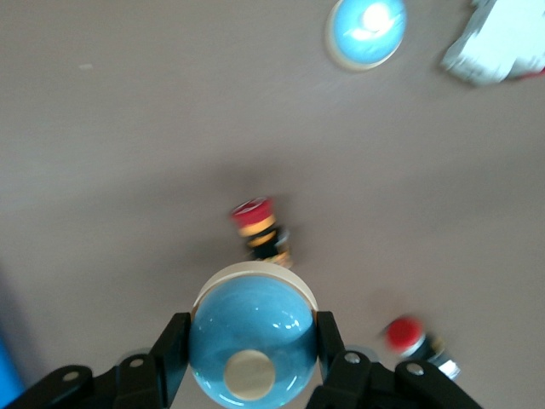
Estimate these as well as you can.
Q: Please compare point (203, 33) and the blue bell located at (253, 342) and say which is nearer to the camera.
A: The blue bell located at (253, 342) is closer to the camera.
Q: Give the 3D distance separating point (317, 120) and the blue bell located at (253, 342).
A: Roughly 233 mm in a straight line.
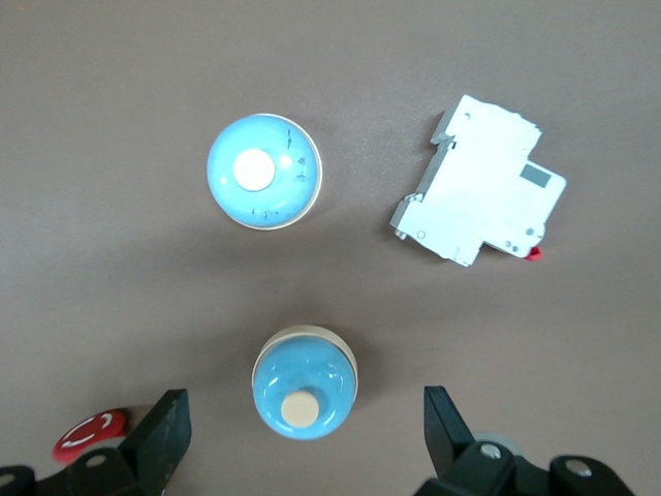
Q: Give the 3D distance separating point (19, 204) and the white circuit breaker located at (480, 196).
A: Roughly 262 mm in a straight line.
